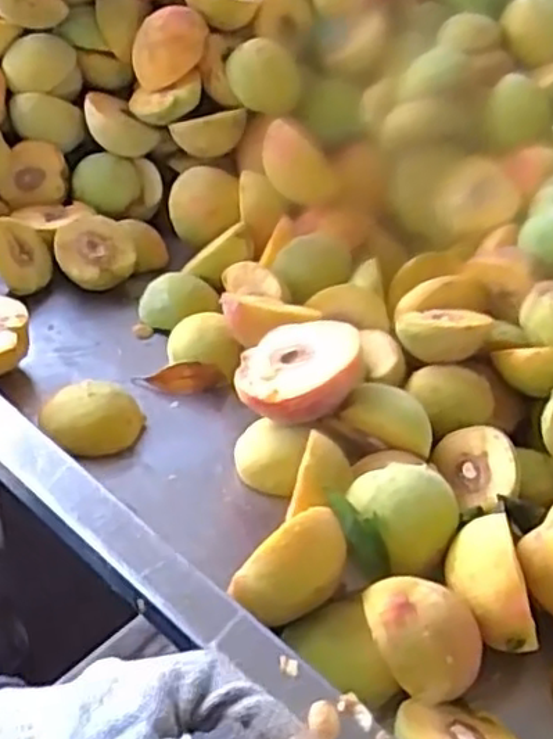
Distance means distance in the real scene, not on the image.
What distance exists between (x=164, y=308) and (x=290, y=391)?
17.7 cm

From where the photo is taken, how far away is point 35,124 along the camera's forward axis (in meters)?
0.709

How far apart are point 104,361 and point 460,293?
25.1 cm

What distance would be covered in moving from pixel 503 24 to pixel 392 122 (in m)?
0.143

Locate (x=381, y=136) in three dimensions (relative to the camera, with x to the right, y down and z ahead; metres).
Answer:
(0.086, -0.190, 0.685)

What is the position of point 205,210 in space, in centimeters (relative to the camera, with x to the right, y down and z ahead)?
(-5.6, -12.7, 67.6)

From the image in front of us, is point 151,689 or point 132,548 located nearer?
point 151,689

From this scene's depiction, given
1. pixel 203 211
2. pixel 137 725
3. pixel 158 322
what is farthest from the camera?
pixel 203 211

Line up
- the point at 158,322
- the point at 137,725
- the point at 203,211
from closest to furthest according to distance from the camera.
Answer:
the point at 137,725 → the point at 158,322 → the point at 203,211

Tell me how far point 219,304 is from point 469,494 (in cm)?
22.0

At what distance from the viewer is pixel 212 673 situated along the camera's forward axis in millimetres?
262

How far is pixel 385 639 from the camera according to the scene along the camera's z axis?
14.33 inches

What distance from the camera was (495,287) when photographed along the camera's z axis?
21.95 inches

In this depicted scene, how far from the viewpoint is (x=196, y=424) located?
53.5cm

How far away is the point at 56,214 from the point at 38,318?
9.3 cm

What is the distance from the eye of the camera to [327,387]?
46.0 centimetres

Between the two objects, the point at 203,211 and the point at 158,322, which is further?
the point at 203,211

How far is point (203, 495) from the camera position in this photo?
501 millimetres

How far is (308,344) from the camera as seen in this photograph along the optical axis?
1.615 ft

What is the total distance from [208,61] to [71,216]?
6.96 inches

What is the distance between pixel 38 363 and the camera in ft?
1.948

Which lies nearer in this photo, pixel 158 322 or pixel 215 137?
pixel 158 322

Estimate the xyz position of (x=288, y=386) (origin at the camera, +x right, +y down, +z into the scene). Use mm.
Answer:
(7, 9, 465)
